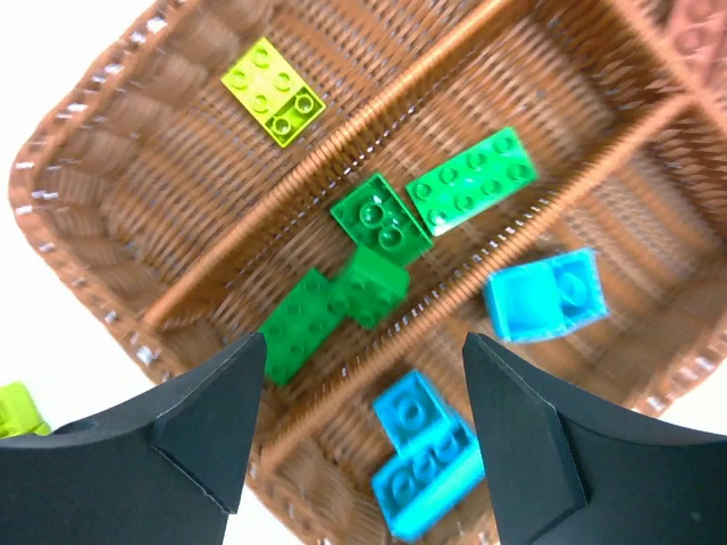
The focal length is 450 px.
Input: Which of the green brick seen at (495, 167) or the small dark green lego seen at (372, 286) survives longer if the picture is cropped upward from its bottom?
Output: the green brick
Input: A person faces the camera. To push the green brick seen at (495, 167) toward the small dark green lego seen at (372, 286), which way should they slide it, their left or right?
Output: right
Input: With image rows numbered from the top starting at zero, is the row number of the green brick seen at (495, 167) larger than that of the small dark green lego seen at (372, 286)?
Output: no
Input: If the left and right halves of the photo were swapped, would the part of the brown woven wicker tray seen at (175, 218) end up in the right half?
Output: yes
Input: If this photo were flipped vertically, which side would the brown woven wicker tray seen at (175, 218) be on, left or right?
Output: left
